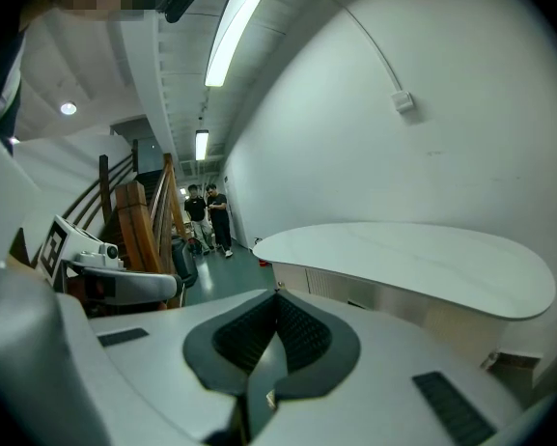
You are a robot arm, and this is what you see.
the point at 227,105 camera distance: 175.8 centimeters.
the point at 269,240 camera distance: 86.0 centimeters.
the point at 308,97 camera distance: 85.6 centimeters.
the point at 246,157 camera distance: 208.3 centimeters.
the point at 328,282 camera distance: 61.8 centimeters.
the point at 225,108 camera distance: 181.4 centimeters.
